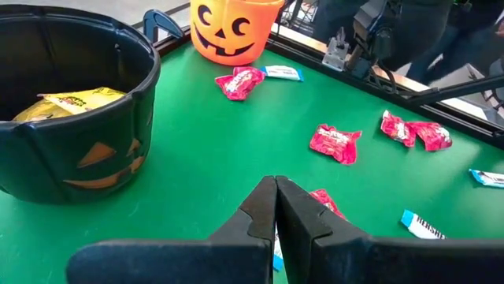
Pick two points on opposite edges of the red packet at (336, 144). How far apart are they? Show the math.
Actual span ≈ 7.3 cm
Opposite edges: (311, 139), (356, 148)
Span in pixels = √((356 - 311)² + (148 - 139)²) = 46 px
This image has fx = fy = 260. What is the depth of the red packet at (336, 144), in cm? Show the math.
Distance = focal length × actual span / span in pixels = 260 × 7.3 / 46 = 41.3 cm
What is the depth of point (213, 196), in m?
0.306
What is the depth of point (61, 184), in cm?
21.2
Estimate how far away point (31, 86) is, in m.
0.276
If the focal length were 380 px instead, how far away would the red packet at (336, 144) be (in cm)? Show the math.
Distance = focal length × actual span / span in pixels = 380 × 7.3 / 46 = 60.3 cm
